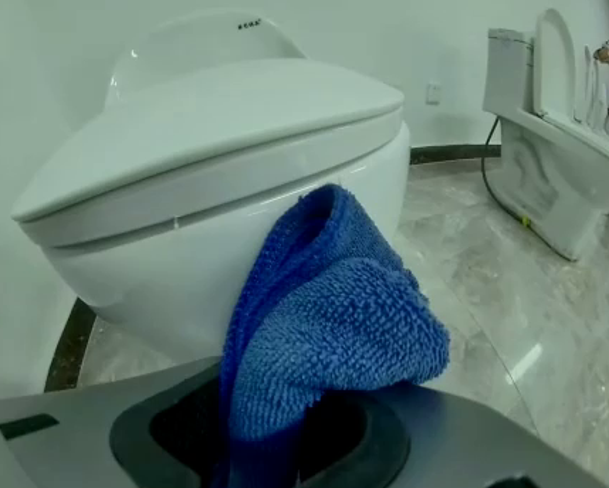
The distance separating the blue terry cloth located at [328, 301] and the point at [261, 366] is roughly 3 centimetres.
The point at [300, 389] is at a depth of 6 centimetres.
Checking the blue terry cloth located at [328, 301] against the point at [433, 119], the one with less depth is the blue terry cloth located at [328, 301].
